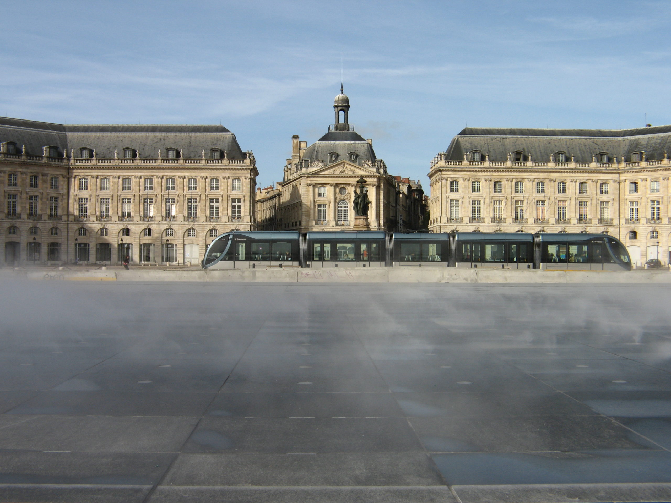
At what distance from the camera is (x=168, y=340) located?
12.0 metres

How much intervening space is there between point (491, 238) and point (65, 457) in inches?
1658

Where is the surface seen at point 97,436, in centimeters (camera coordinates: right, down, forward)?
(-257, 199, 602)

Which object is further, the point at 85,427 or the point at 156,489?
the point at 85,427

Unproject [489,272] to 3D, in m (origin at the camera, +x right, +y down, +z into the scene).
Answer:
(9.55, 1.33, 34.62)

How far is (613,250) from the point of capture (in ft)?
145

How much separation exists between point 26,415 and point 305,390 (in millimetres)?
3495

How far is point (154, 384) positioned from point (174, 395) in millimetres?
769

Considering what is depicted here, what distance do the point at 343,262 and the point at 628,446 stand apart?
39.4 meters

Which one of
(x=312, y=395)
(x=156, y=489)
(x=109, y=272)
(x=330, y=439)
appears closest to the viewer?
(x=156, y=489)

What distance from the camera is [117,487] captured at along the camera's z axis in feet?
15.9

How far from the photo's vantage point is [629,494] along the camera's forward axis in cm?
478

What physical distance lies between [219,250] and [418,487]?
1586 inches

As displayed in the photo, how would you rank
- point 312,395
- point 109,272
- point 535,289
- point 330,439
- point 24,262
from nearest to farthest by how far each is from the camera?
point 330,439 < point 312,395 < point 535,289 < point 109,272 < point 24,262

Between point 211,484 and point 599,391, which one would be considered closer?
point 211,484

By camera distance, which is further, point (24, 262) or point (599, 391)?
point (24, 262)

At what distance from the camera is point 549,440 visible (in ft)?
19.5

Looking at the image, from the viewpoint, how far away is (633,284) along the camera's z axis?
113 ft

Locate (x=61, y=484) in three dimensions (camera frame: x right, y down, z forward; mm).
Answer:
(-2418, 2053, 4914)

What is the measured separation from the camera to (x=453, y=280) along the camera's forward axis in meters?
34.3

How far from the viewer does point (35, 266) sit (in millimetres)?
74250

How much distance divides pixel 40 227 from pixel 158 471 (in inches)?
3307

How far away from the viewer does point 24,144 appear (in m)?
78.1
